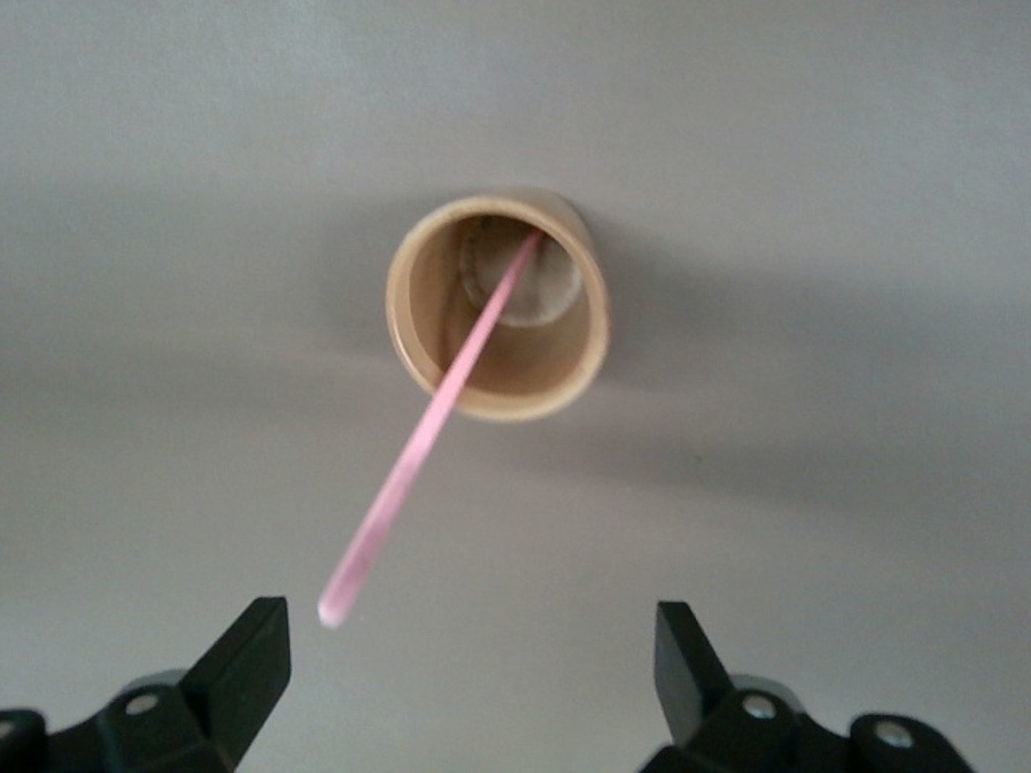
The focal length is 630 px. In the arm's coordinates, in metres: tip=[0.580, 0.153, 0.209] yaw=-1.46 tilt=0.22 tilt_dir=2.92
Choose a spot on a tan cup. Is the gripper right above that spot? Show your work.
Tan cup: at (535, 366)
Spot straight below the gripper: (524, 372)
Error right in the image ≈ 0.010 m
Error up in the image ≈ 0.027 m
Image right, in the arm's axes = (cos(yaw), sin(yaw)) = (cos(-1.46), sin(-1.46)) = (0.111, -0.994)
Image up, in the arm's axes = (-sin(yaw), cos(yaw)) = (0.994, 0.111)
Move = error right · image right + error up · image up = 0.010 · (0.111, -0.994) + 0.027 · (0.994, 0.111) = (0.028, -0.007) m
New position = tip + move = (0.580, 0.153) + (0.028, -0.007) = (0.608, 0.146) m
Length of the move = √(0.028² + (-0.007)²) = 0.029 m
Lined up (within 0.02 m)? 0.029 ≥ 0.02, so no
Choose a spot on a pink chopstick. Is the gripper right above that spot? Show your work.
Pink chopstick: at (345, 583)
Spot straight below the gripper: (524, 372)
Error right in the image ≈ -0.040 m
Error up in the image ≈ -0.002 m
Image right, in the arm's axes = (cos(yaw), sin(yaw)) = (cos(-1.46), sin(-1.46)) = (0.111, -0.994)
Image up, in the arm's axes = (-sin(yaw), cos(yaw)) = (0.994, 0.111)
Move = error right · image right + error up · image up = -0.040 · (0.111, -0.994) + (-0.002) · (0.994, 0.111) = (-0.006, 0.040) m
New position = tip + move = (0.580, 0.153) + (-0.006, 0.040) = (0.574, 0.193) m
Length of the move = √((-0.006)² + 0.040²) = 0.040 m
Lined up (within 0.02 m)? 0.040 ≥ 0.02, so no
